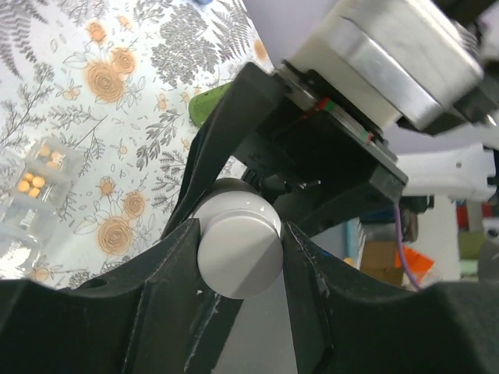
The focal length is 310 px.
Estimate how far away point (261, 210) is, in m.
0.152
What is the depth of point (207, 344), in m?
0.421
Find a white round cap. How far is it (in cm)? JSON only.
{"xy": [239, 253], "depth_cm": 13.5}
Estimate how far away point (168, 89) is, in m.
0.411
